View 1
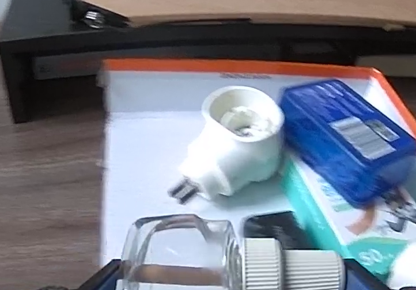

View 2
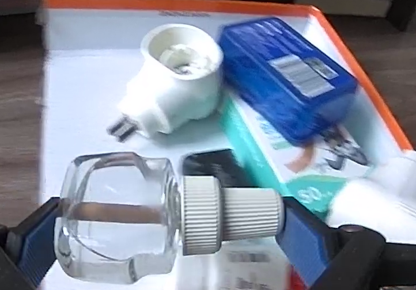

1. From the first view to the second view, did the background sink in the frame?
No
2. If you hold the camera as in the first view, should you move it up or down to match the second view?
Down
